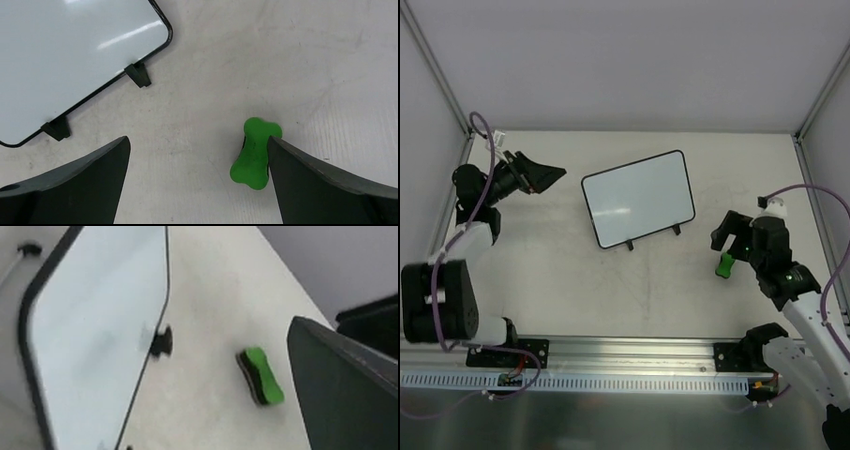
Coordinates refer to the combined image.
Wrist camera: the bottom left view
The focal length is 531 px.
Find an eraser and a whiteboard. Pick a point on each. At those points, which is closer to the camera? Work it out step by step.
Eraser: pixel (259, 375), depth ≈ 61.9 cm
Whiteboard: pixel (105, 329), depth ≈ 36.4 cm
Comparison: 36.4 < 61.9
Answer: whiteboard
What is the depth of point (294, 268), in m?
0.941
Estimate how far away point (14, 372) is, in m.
0.422
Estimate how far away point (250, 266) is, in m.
0.799
